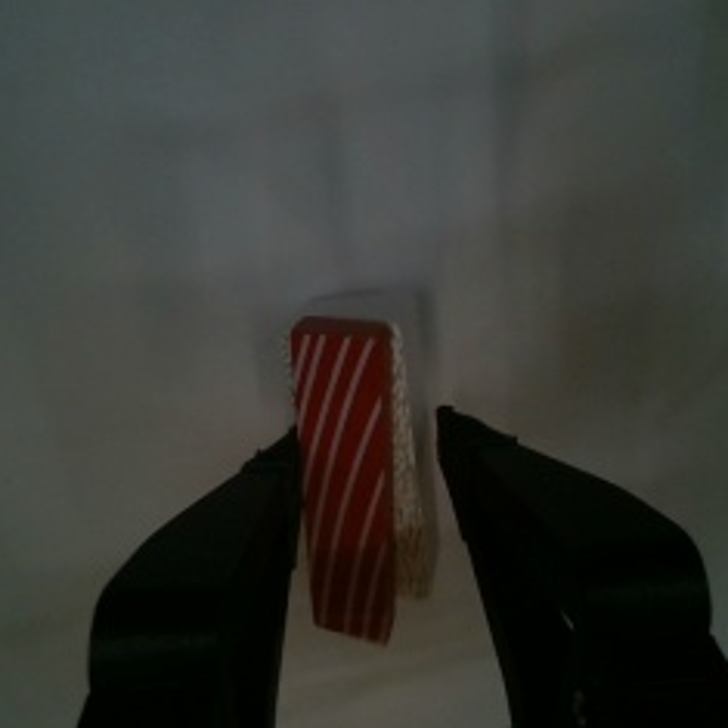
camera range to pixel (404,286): 14.4 cm
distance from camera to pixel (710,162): 13.7 cm
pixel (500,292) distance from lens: 14.6 cm
